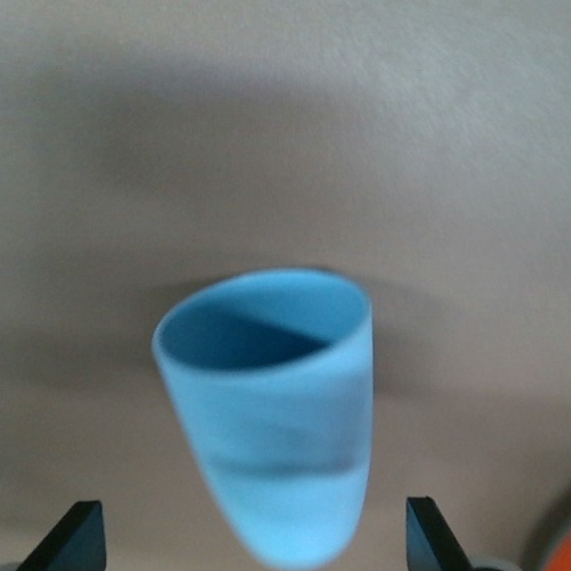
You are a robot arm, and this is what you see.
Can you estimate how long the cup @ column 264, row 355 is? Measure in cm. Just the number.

12.4

